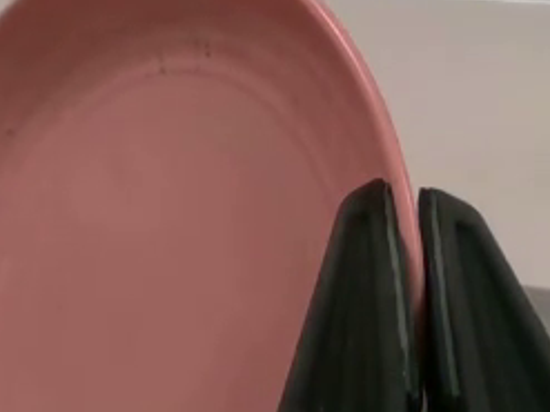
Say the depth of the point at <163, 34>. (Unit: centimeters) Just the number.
18.5
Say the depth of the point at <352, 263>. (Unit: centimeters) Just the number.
10.8
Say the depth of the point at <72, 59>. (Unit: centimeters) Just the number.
20.0
